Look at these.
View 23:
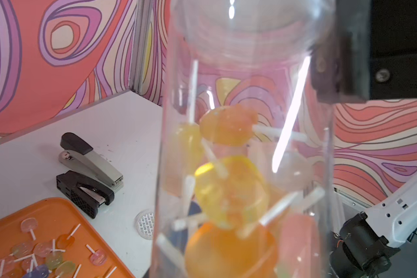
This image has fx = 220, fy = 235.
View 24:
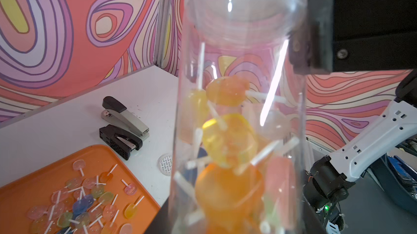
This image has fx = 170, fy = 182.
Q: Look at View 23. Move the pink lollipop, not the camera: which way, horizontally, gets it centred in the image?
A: Right.
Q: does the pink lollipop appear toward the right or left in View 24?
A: Left.
